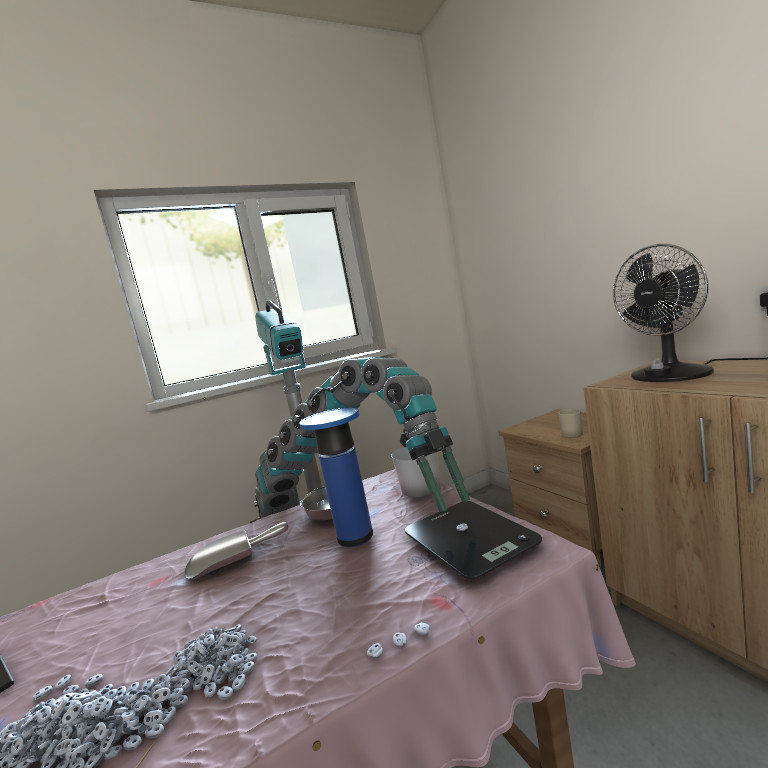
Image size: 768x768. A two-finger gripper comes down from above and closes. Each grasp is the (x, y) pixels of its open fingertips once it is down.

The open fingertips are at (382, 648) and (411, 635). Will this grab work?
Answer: No

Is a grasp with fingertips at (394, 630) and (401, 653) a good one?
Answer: Yes

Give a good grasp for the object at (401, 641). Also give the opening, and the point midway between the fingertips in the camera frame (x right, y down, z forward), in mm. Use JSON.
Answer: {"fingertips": [[395, 653], [406, 630]], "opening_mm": 40, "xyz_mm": [24, 353, 564]}

